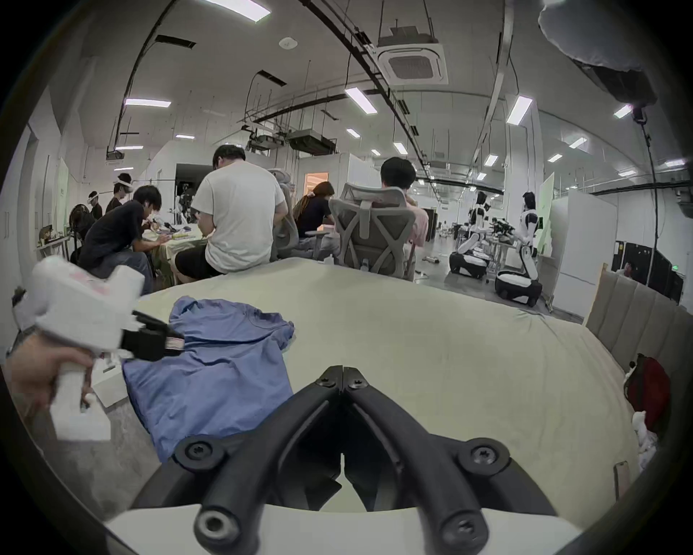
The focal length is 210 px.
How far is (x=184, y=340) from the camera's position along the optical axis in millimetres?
403

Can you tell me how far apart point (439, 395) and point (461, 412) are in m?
0.06

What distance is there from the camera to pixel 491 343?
546mm

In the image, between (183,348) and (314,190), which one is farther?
(314,190)

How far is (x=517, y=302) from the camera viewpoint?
216.4 cm

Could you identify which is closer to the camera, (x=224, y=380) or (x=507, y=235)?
(x=224, y=380)

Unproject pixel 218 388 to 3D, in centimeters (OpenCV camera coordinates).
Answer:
(-24.3, 21.2, 30.6)

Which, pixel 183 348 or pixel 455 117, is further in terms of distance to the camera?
pixel 455 117

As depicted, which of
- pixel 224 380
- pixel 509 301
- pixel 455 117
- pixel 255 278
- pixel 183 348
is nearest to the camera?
pixel 224 380

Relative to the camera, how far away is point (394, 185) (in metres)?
1.07

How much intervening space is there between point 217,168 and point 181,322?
1032 mm

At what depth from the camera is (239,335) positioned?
1.639 ft

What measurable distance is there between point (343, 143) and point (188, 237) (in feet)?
24.76

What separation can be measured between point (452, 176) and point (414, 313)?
850.2 cm

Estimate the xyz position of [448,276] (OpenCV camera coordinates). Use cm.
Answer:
(168.0, -1.6, 313.8)

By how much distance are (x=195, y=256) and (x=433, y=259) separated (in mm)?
4163

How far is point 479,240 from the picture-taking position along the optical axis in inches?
124.84

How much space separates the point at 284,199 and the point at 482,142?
24.354 feet

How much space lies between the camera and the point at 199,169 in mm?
4921

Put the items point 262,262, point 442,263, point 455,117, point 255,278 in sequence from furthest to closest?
point 455,117, point 442,263, point 262,262, point 255,278

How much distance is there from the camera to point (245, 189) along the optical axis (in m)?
1.00

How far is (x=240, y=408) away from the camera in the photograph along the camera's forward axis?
11.16 inches

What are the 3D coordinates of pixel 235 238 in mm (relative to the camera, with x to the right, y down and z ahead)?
(-612, -216, 1016)
